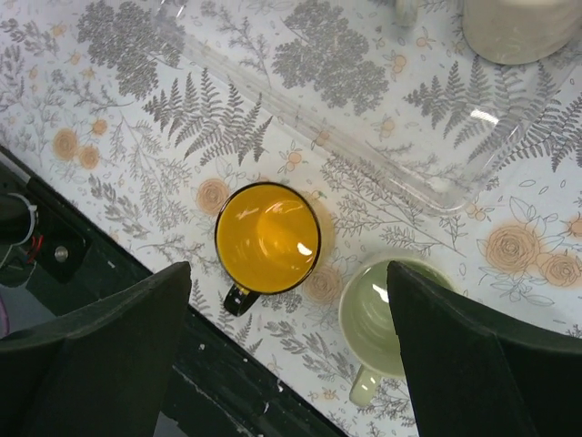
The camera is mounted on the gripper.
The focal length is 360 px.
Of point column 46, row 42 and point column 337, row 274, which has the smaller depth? point column 337, row 274
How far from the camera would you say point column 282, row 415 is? around 37 cm
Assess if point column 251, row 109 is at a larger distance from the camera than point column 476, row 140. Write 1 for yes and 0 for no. 1
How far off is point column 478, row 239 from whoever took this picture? around 31 cm
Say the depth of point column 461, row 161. around 32 cm
